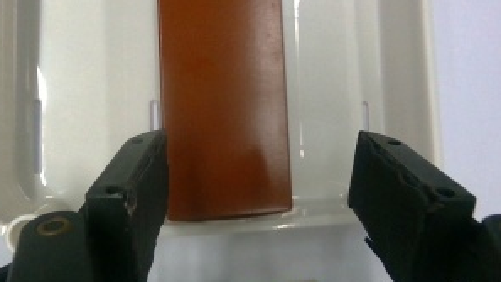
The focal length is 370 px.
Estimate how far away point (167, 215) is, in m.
0.131
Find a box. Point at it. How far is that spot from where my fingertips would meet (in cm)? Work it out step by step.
Where the fingertips would meet: pixel (252, 162), depth ~ 11.2 cm
Box: pixel (221, 66), depth ~ 13.7 cm
Forward = object depth - fingertip depth = 13.7 - 11.2 = 2.5 cm
Right of the fingertips ~ -1.0 cm
Down from the fingertips ~ -3.4 cm
Total distance = sqrt(forward**2 + right**2 + down**2) = sqrt(2.5**2 + (-1.0)**2 + (-3.4)**2) = 4.3 cm
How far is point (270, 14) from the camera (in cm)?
14.2
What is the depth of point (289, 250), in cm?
19.9
